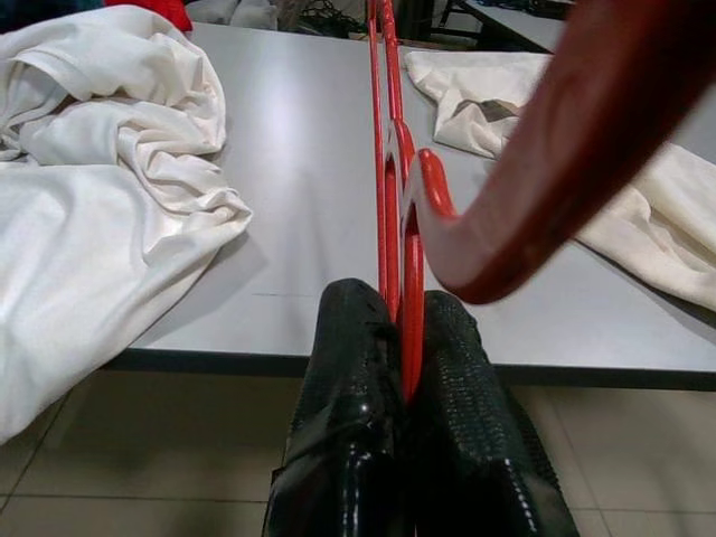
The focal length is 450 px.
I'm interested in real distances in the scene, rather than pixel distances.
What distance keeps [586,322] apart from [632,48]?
0.23 m

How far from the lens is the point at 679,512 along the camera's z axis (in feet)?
3.03

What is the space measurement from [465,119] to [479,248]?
410 mm

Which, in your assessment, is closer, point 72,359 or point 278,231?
point 72,359

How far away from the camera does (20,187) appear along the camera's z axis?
225mm

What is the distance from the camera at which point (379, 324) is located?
73 mm

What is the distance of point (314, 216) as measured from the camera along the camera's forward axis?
293mm

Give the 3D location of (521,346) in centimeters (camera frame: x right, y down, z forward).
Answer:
(8.2, 4.1, 22.5)

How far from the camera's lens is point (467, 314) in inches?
3.06

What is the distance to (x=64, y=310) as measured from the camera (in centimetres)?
18.5

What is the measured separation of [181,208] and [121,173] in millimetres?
39

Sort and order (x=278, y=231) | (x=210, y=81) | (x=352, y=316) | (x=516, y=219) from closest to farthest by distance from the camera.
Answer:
(x=516, y=219) → (x=352, y=316) → (x=278, y=231) → (x=210, y=81)

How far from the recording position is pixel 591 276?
27.9 centimetres

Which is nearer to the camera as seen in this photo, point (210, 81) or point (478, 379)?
point (478, 379)

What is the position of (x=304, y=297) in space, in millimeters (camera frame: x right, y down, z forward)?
(-27, 16, 232)

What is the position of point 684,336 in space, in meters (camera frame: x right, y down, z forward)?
(0.179, 0.039, 0.247)

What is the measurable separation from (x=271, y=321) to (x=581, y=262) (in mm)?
203

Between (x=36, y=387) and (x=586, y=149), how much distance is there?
20.5 centimetres

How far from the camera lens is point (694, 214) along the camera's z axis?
0.30 m

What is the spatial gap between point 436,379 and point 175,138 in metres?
0.30

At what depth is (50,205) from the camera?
8.73 inches

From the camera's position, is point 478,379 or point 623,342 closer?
point 478,379

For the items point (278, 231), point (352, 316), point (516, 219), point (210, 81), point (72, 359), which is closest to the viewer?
point (516, 219)
